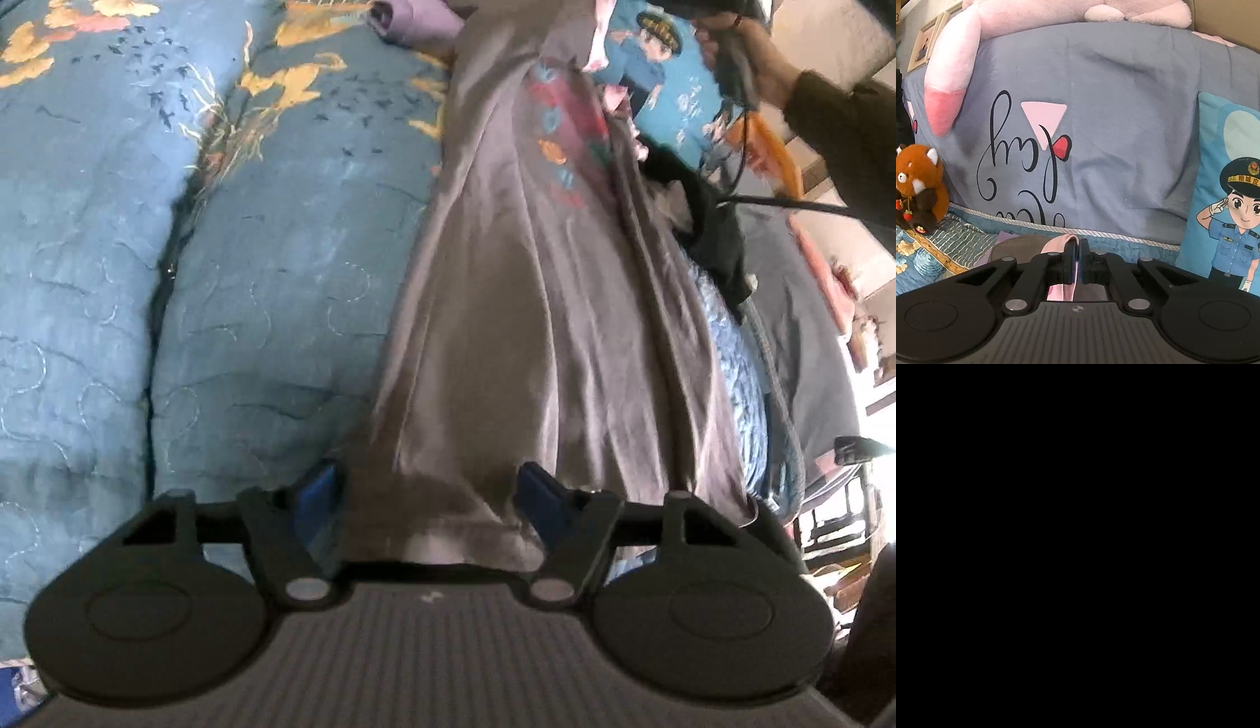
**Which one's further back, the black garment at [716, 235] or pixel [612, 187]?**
The black garment at [716, 235] is further.

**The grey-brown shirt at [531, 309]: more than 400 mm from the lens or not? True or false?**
false

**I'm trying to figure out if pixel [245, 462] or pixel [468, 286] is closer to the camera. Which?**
Looks like pixel [245, 462].

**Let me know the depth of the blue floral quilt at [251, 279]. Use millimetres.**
Roughly 191 mm.

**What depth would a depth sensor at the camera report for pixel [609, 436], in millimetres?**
It's about 225 mm away.

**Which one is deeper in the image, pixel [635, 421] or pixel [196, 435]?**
Pixel [635, 421] is the farther one.

